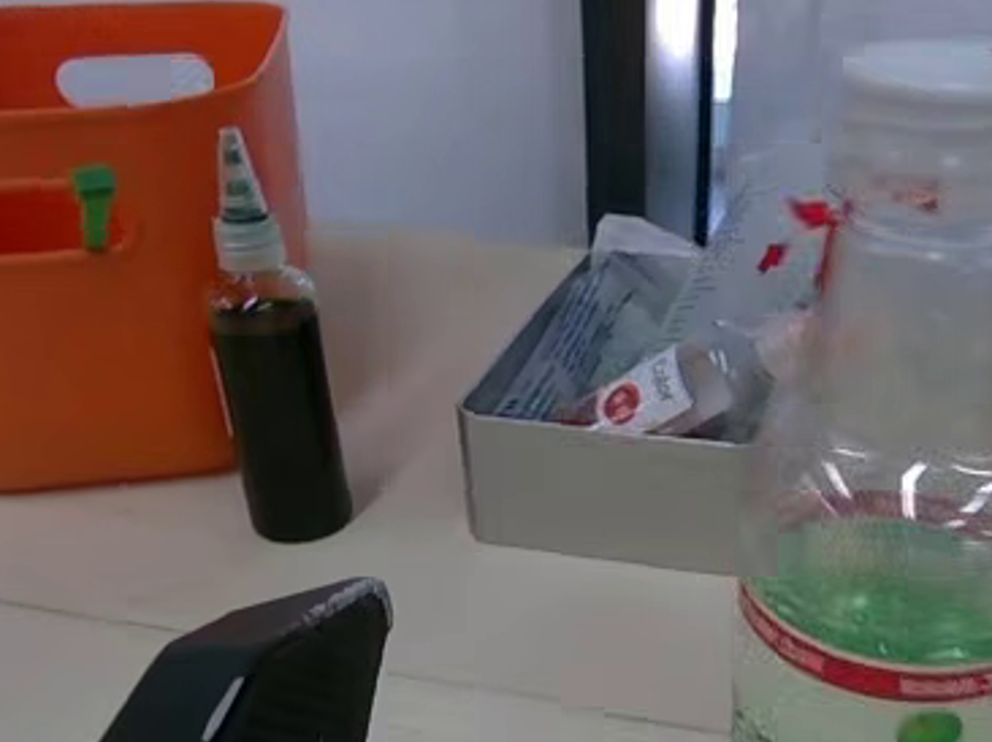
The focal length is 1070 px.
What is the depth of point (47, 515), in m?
0.42
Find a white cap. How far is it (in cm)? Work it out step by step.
Pixel: (248, 236)
Endpoints: (234, 129), (254, 271)
Apparent span = √((254 - 234)² + (271 - 129)²) = 143 px
Actual span ≈ 4.6 cm
Distance from the camera = focal length · actual span / apparent span = 1070 · 4.6 / 143 = 34.4 cm
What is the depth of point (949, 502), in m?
0.18
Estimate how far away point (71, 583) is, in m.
0.38
